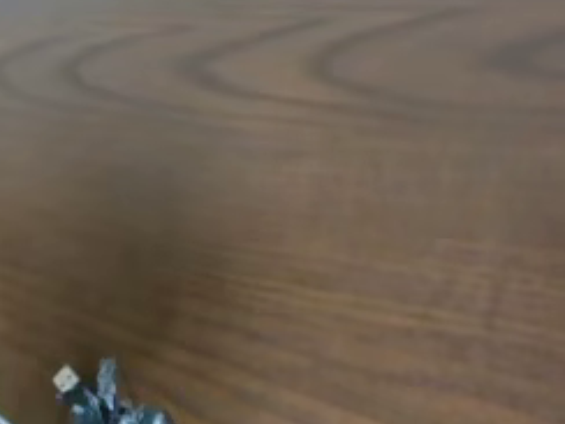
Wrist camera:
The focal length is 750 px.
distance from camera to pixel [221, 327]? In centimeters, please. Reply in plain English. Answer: Maybe 39.0 centimetres.
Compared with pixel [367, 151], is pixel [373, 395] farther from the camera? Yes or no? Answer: No.
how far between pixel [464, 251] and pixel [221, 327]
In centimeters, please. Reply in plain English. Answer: Around 12.1 centimetres.
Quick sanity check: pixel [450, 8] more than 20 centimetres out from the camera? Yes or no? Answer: Yes.
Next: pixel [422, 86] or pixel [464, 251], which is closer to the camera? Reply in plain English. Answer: Pixel [464, 251] is nearer the lens.
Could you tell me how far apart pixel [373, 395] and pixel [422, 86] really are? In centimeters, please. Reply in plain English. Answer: Straight line: 18.4 centimetres.
